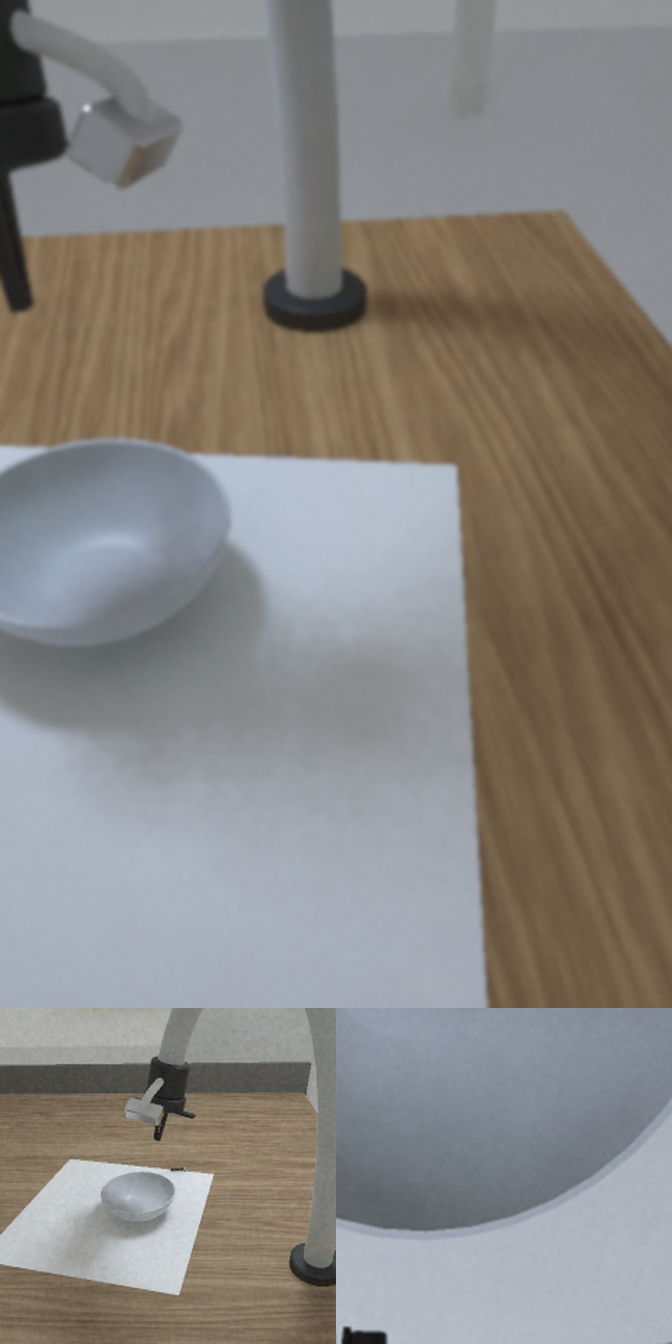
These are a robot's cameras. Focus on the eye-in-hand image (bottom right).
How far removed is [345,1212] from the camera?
20.4 centimetres

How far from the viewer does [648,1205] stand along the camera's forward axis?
0.951 feet

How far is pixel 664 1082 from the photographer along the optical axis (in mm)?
216

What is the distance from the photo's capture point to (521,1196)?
0.220 meters
